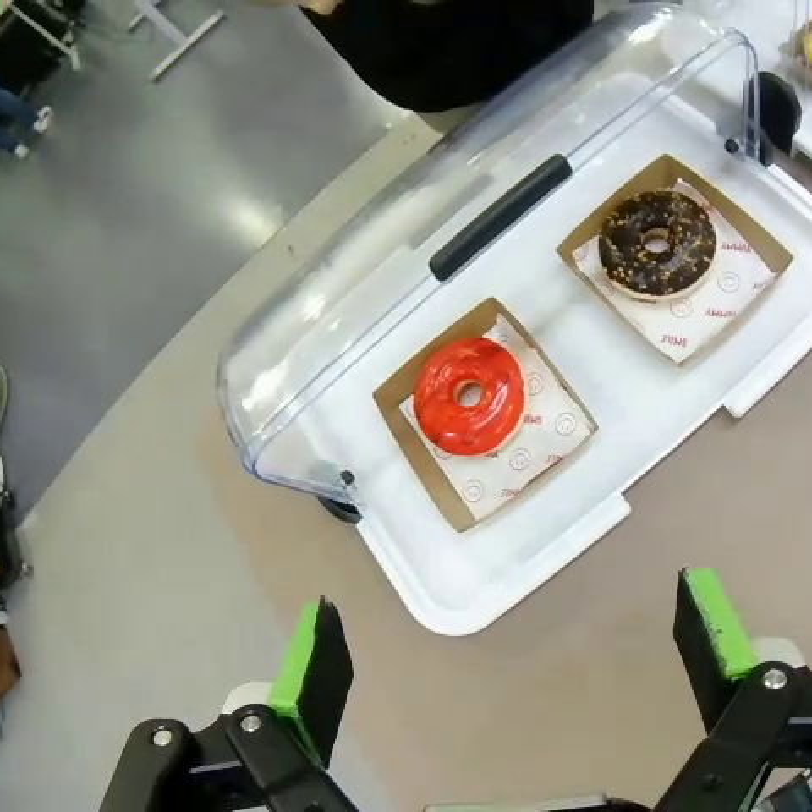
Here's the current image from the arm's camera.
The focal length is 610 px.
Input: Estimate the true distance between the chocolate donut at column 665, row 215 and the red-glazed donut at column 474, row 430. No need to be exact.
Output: 23 centimetres
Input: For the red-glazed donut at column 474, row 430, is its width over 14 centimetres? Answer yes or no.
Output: no
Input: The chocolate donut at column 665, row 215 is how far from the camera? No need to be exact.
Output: 45 centimetres
